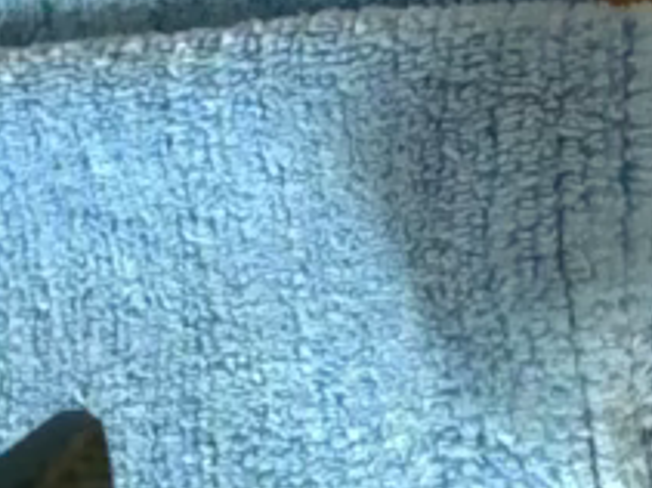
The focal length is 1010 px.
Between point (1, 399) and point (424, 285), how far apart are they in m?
0.085

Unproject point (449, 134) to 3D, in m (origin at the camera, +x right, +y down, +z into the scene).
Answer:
(0.018, -0.016, 0.143)

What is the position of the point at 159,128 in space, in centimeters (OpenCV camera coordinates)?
(-2.7, -1.9, 16.4)

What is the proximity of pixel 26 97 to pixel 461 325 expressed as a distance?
0.085m

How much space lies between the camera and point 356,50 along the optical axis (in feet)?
0.484

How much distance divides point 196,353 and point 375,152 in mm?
48

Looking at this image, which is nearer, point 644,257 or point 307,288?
point 644,257

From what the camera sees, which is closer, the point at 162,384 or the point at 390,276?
the point at 390,276

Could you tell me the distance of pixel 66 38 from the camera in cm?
17.9

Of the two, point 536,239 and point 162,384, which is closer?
point 536,239

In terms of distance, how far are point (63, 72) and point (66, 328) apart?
4.5 cm

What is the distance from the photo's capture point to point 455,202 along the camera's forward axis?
144 millimetres

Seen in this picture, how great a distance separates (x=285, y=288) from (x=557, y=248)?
1.76 inches

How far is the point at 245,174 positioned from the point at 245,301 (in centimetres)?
2.1

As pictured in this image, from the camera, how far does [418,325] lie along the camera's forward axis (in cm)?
14.8

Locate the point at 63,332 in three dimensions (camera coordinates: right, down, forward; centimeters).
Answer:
(-4.5, 1.5, 18.1)

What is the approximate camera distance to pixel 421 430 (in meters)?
0.152

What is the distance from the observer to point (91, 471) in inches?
3.71

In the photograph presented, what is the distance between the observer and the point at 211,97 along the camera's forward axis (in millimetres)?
159

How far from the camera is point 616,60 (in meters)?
0.133

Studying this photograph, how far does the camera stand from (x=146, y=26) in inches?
6.83
